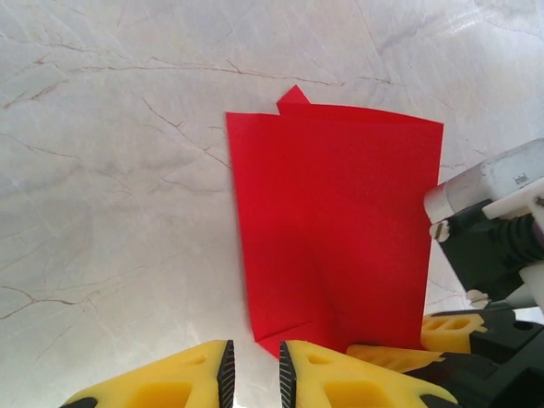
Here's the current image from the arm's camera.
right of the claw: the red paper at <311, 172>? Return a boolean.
True
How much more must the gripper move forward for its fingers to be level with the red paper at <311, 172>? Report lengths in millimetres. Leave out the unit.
90
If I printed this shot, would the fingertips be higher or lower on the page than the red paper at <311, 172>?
Lower
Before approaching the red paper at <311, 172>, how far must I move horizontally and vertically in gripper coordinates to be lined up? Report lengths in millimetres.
25 to the right; 20 up
